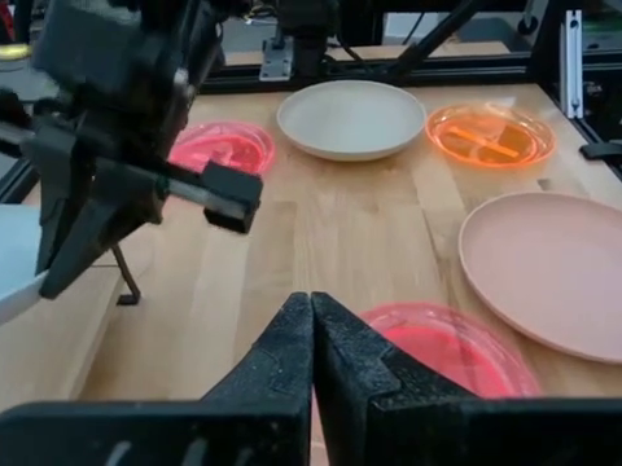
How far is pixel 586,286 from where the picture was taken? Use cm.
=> Somewhere near 38.9 cm.
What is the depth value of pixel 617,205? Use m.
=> I'd estimate 0.475 m.
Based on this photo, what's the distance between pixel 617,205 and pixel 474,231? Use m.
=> approx 0.175 m
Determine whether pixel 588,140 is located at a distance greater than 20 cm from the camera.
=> Yes.
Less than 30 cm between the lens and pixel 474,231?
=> No.
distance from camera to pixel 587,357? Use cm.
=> It's about 32.4 cm away.
